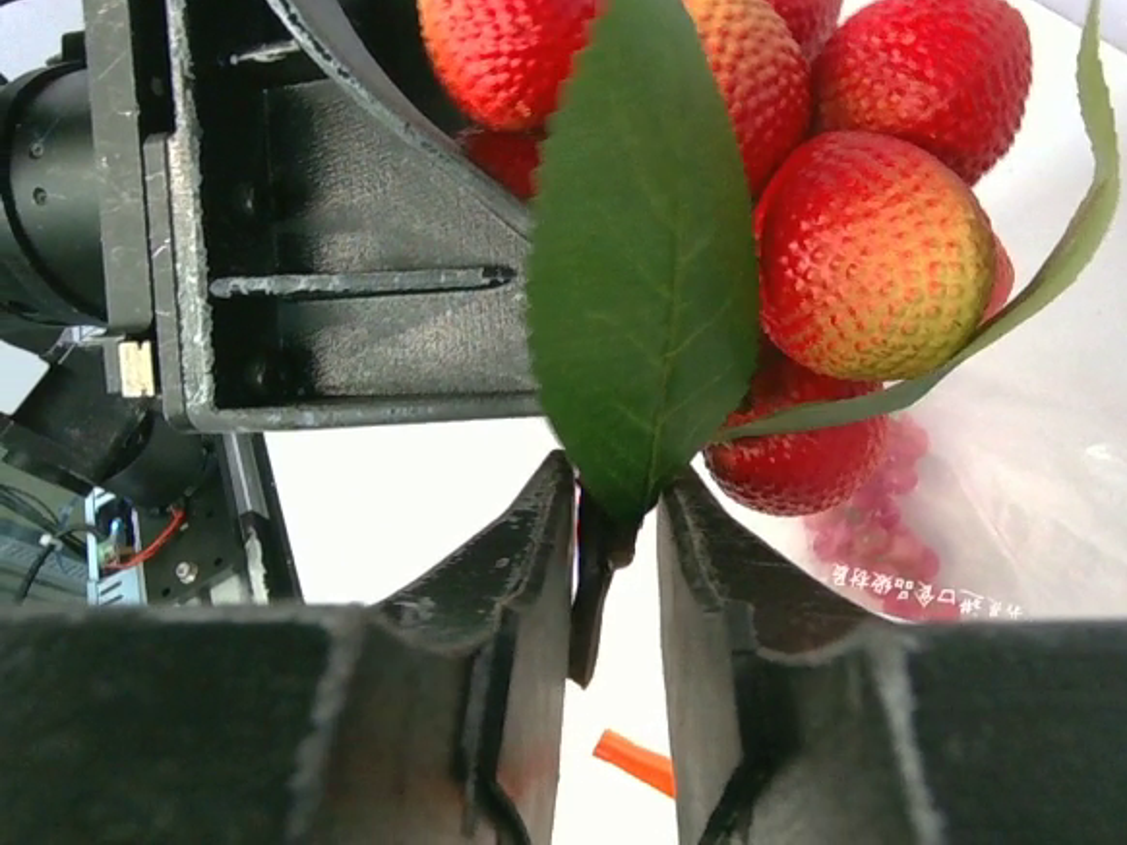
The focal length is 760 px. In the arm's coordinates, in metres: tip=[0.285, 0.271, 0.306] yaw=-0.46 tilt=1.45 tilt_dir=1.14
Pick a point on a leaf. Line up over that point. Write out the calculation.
Leaf: pixel (649, 245)
Going straight down, the gripper lands at: (766, 699)
Error right in the picture ~ 0.020 m (measured parallel to the ground, though from here the point appears left of the landing spot)
Error up in the picture ~ 0.002 m
Picture right, in the arm's axes = (cos(yaw), sin(yaw)) = (cos(-0.46), sin(-0.46)) = (0.896, -0.444)
Picture up, in the arm's axes = (-sin(yaw), cos(yaw)) = (0.444, 0.896)
Move = error right * picture right + error up * picture up = 0.020 * (0.896, -0.444) + 0.002 * (0.444, 0.896) = (0.019, -0.007) m
Goal = tip + move = (0.285, 0.271) + (0.019, -0.007) = (0.304, 0.264) m
Distance to move = sqrt(0.019**2 + (-0.007)**2) = 0.02025 m
Lined up before moving (within 0.02 m)? 0.02025 >= 0.02, so no
